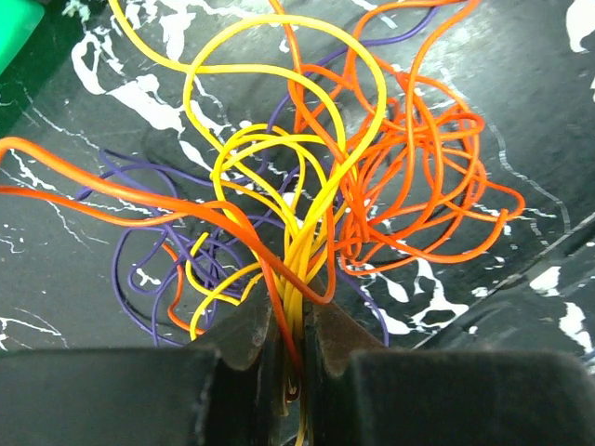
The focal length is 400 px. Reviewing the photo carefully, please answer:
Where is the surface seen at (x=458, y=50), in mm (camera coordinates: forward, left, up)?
(161, -65, 69)

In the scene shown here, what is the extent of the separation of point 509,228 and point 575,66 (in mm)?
73

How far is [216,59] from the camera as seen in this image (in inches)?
6.40

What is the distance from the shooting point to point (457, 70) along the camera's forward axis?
164 mm

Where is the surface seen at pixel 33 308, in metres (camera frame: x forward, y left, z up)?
(0.208, 0.137, -0.045)

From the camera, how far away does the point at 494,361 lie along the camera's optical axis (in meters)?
0.033

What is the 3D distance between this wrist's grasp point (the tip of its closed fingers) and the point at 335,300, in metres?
0.063

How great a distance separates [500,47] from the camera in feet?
0.527

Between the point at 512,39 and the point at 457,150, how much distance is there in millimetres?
48

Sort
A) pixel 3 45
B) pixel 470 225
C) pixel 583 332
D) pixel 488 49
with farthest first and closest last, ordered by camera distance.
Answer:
1. pixel 583 332
2. pixel 470 225
3. pixel 488 49
4. pixel 3 45

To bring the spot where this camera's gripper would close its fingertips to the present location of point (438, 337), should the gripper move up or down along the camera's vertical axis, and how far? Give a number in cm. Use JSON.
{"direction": "down", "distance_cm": 4.3}

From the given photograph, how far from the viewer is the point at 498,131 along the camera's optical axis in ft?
0.568

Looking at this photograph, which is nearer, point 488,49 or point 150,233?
point 488,49

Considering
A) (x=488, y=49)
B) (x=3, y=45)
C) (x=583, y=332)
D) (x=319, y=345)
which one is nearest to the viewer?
(x=319, y=345)

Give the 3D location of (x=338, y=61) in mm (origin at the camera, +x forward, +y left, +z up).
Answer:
(162, -17, 65)

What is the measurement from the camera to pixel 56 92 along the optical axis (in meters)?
0.167

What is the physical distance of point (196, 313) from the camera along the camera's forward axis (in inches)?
7.92

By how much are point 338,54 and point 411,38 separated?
29mm

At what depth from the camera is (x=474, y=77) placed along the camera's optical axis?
16.5cm

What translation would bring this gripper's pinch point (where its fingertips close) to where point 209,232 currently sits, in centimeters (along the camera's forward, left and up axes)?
(4.1, 4.0, 1.4)

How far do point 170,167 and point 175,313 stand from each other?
7.8 centimetres

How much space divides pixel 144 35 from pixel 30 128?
2.59 inches

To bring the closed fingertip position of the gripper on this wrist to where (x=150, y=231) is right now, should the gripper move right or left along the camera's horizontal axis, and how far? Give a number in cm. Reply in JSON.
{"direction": "left", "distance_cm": 6.8}

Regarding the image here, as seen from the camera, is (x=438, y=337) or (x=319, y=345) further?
(x=438, y=337)

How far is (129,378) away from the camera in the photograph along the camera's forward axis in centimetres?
3.2

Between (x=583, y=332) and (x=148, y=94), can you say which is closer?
(x=148, y=94)

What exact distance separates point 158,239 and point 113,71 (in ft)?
0.249
